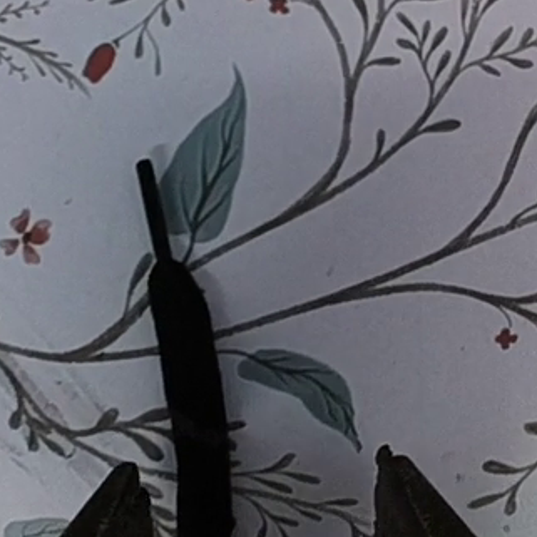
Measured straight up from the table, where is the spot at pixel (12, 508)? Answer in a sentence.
Its height is 0 mm.

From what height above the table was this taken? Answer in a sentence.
The camera is at 104 mm.

